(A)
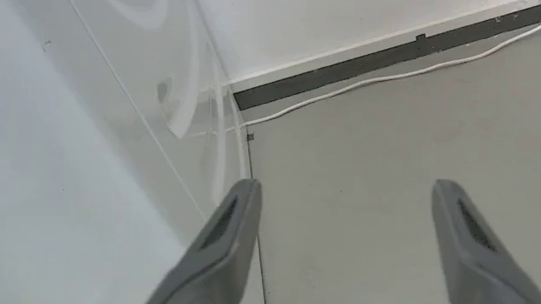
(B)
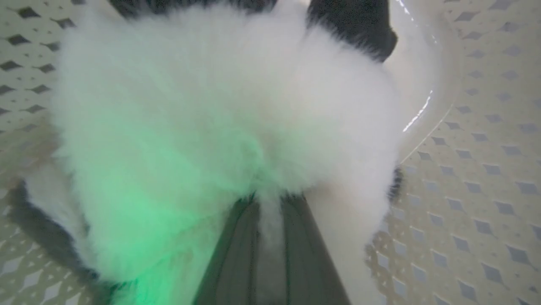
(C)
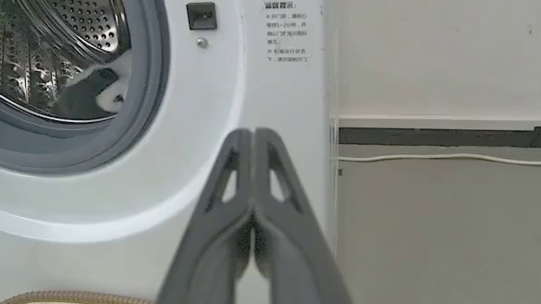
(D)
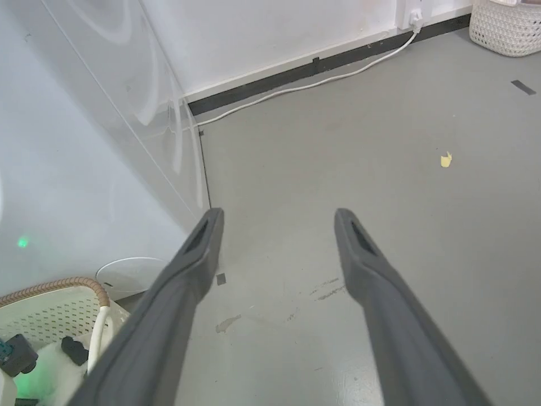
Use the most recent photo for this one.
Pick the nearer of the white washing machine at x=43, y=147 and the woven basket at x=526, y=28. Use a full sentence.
Looking at the white washing machine at x=43, y=147 and the woven basket at x=526, y=28, the camera sits closer to the white washing machine.
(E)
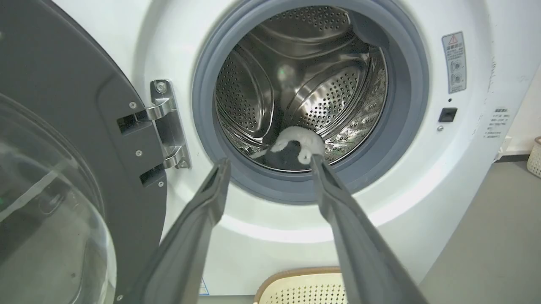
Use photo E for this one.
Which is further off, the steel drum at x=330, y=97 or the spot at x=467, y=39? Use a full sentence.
When the steel drum at x=330, y=97 and the spot at x=467, y=39 are compared by camera distance, the farther is the steel drum at x=330, y=97.
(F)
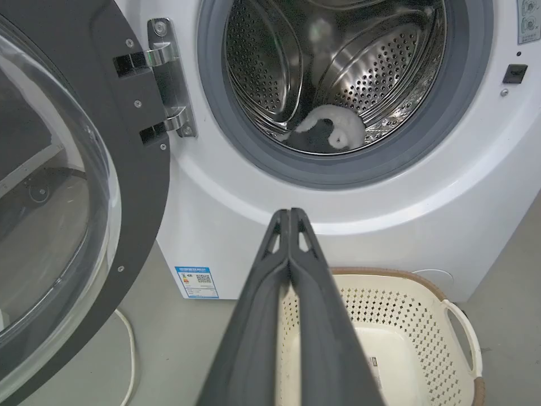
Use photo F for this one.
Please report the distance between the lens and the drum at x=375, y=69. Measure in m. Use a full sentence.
Seen from the camera, the drum at x=375, y=69 lies at a depth of 0.64 m.
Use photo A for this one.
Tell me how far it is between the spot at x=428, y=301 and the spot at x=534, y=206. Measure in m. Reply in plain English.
Straight-line distance, the spot at x=428, y=301 to the spot at x=534, y=206: 0.21 m.
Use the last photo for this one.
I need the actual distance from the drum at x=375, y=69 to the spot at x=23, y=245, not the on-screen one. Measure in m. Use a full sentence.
From the drum at x=375, y=69 to the spot at x=23, y=245 it is 0.72 m.
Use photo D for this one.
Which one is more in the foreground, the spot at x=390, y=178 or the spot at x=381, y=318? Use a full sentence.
Comparing how far the spot at x=390, y=178 and the spot at x=381, y=318 are from the camera, the nearer is the spot at x=381, y=318.
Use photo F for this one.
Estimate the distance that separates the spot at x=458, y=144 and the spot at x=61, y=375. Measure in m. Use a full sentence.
Taking depth into account, the spot at x=458, y=144 and the spot at x=61, y=375 are 0.80 m apart.
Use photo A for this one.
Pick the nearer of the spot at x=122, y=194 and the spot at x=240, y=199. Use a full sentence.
Of the two, the spot at x=122, y=194 and the spot at x=240, y=199, the one nearest the camera is the spot at x=240, y=199.
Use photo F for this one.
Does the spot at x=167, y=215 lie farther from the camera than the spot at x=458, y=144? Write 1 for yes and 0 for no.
1
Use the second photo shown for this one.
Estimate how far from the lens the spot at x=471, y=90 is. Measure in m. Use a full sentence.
The spot at x=471, y=90 sits 0.11 m from the camera.
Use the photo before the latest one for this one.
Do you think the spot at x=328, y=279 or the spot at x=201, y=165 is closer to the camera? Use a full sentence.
Comparing how far the spot at x=328, y=279 and the spot at x=201, y=165 are from the camera, the nearer is the spot at x=201, y=165.
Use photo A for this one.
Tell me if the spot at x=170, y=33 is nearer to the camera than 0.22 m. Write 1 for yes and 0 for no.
0
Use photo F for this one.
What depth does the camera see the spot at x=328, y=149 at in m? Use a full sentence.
The spot at x=328, y=149 lies at roughly 0.51 m from the camera.
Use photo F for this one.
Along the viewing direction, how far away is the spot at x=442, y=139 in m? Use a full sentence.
The depth of the spot at x=442, y=139 is 0.35 m.
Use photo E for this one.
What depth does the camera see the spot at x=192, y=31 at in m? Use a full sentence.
The estimated depth of the spot at x=192, y=31 from the camera is 0.25 m.
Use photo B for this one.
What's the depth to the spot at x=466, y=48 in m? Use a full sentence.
The spot at x=466, y=48 sits 0.11 m from the camera.
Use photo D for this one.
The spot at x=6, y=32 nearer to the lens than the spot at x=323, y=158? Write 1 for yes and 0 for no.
1
